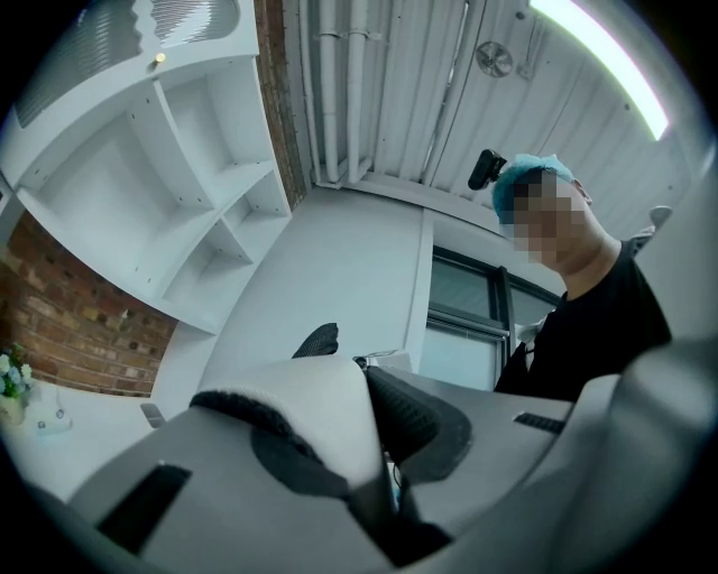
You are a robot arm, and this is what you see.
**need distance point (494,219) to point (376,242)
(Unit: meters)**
1.19 m.

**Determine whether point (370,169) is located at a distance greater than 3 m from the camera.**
No.

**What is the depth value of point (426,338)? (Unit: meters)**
1.20 m.

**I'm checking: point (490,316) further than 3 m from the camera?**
No.

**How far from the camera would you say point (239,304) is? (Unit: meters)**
0.90 m.

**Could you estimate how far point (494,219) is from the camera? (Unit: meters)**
1.28 m.

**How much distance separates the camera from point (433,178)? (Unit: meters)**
1.32 m.

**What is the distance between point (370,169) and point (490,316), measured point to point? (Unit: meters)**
1.88 m.

